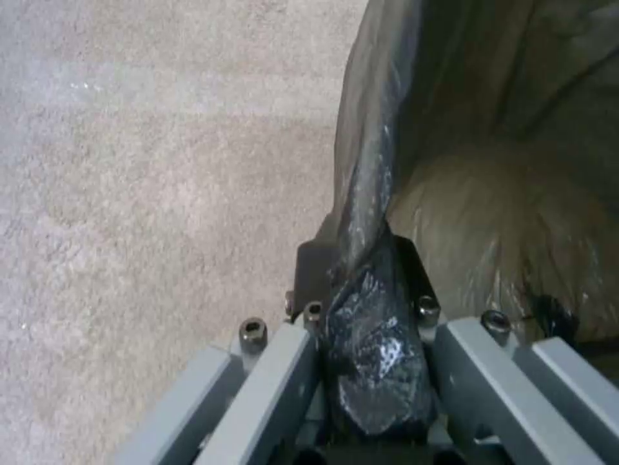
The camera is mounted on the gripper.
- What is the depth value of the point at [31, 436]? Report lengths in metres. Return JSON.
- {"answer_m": 0.231}
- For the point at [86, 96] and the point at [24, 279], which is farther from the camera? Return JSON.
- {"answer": "point at [86, 96]"}
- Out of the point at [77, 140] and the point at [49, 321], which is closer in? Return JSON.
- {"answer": "point at [49, 321]"}
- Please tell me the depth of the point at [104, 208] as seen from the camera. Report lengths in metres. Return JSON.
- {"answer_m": 0.282}
